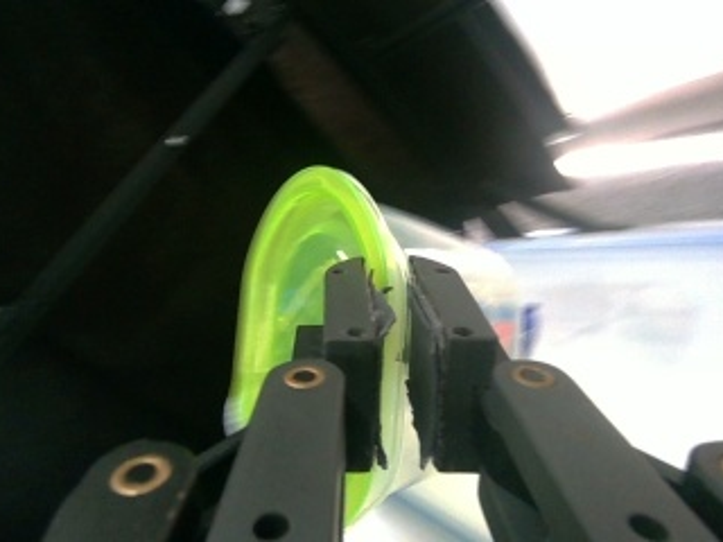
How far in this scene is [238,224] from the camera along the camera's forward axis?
1.183m

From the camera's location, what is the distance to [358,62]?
0.879 meters

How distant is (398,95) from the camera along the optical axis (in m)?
0.889

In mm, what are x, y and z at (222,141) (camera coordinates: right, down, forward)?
(-317, -296, 1108)

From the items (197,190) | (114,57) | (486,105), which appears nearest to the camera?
(486,105)

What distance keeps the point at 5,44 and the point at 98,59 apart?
15.0 centimetres

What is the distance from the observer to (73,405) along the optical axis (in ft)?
3.541

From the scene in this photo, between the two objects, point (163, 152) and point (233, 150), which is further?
point (233, 150)

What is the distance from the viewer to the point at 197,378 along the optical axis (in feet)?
3.933

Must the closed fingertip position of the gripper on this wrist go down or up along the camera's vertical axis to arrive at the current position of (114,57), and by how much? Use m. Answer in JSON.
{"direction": "up", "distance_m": 0.427}

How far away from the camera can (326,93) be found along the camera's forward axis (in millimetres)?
970

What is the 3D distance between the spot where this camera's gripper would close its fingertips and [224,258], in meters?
1.127

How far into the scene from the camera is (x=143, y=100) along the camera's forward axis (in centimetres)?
98.2

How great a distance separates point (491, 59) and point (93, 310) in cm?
94.3

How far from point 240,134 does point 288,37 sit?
28.2 cm

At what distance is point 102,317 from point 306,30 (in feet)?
2.446

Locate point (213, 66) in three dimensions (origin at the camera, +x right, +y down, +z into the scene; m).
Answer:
(-0.314, -0.433, 1.027)

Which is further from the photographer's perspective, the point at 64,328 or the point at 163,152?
the point at 64,328

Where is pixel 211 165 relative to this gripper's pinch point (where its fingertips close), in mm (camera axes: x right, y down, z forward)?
(-350, -248, 1003)

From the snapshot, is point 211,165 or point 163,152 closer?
point 163,152

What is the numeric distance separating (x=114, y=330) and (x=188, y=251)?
243 millimetres

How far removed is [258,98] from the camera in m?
1.104

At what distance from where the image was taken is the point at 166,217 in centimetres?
109.5

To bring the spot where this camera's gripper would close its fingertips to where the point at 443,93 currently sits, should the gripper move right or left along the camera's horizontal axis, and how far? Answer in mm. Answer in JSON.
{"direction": "right", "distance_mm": 135}

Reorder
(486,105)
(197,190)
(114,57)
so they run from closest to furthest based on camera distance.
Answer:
1. (486,105)
2. (114,57)
3. (197,190)

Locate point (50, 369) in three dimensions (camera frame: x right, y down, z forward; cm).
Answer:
(-67.7, 21.4, 104.1)

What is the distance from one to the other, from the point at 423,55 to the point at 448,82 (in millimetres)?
60
